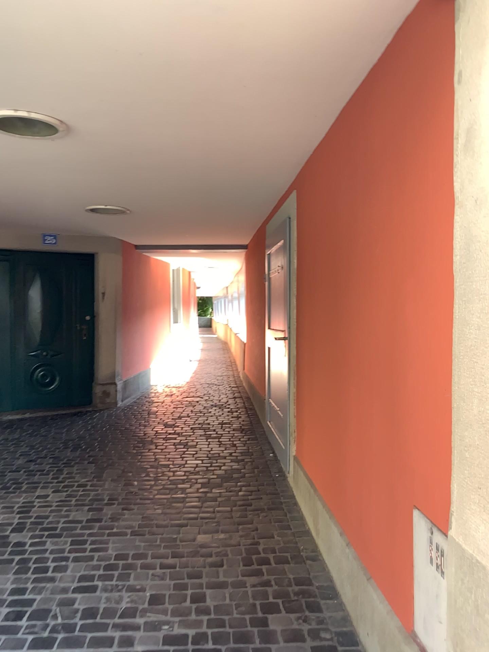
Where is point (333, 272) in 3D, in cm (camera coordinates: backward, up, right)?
(-264, 25, 43)

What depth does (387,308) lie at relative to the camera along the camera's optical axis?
190cm

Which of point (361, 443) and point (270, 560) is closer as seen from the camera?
point (361, 443)

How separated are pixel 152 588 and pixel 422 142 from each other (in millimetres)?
2155

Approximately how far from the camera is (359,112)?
7.15 feet

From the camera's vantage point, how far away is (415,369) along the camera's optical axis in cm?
164

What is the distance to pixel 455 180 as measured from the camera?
128 cm

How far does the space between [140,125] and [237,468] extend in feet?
8.60

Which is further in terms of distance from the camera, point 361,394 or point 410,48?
point 361,394

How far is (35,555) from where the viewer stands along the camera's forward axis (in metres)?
2.78

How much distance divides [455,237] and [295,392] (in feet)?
7.94

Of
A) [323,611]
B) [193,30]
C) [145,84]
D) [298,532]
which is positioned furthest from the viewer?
[298,532]

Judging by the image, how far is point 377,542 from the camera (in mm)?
1966

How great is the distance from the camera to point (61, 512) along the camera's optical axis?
3.32 metres

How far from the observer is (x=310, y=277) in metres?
3.16

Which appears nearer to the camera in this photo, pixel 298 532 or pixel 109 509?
pixel 298 532

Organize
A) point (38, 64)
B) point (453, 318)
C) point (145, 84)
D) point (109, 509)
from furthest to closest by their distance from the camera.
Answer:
1. point (109, 509)
2. point (145, 84)
3. point (38, 64)
4. point (453, 318)

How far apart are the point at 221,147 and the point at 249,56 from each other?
3.57 feet

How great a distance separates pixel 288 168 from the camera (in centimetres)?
340

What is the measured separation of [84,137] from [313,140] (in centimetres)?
117

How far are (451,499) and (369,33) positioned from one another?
1.44 metres

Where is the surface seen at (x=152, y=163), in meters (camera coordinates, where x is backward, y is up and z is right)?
(-3.27, 0.97, -0.56)

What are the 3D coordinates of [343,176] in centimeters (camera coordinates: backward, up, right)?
(-243, 67, 44)
